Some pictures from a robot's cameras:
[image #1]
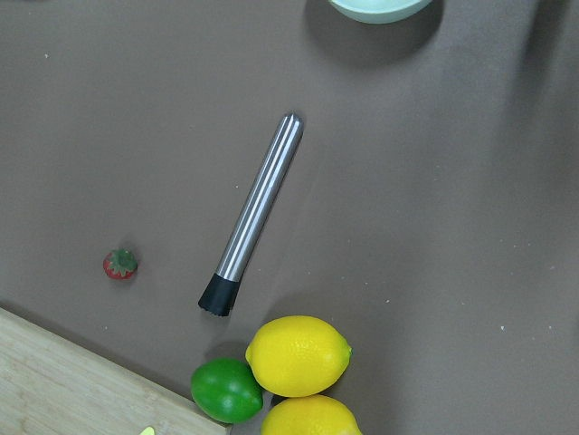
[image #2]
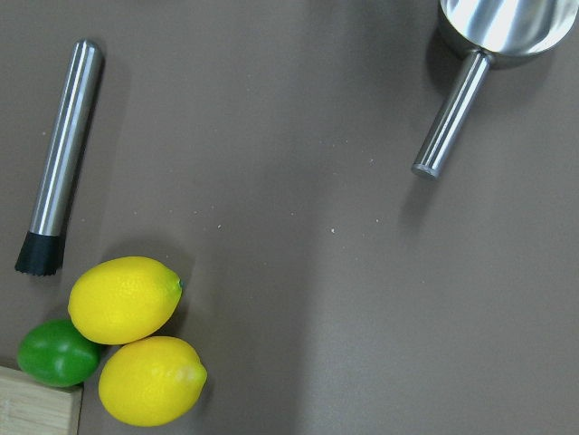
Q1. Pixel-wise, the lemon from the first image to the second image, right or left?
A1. left

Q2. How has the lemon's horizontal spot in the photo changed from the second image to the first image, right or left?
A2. right

